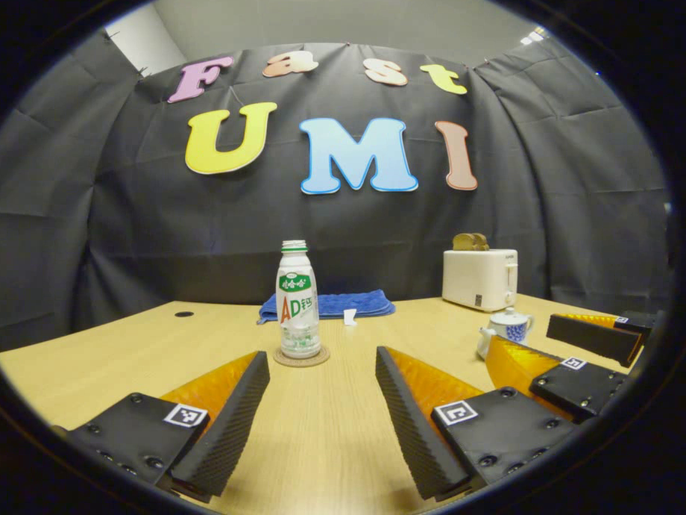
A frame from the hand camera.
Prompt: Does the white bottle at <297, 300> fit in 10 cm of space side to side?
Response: yes

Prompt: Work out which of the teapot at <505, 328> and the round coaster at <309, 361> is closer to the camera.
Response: teapot

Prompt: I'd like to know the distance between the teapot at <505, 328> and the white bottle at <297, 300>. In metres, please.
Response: 0.310

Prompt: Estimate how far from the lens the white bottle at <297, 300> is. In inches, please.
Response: 13.6

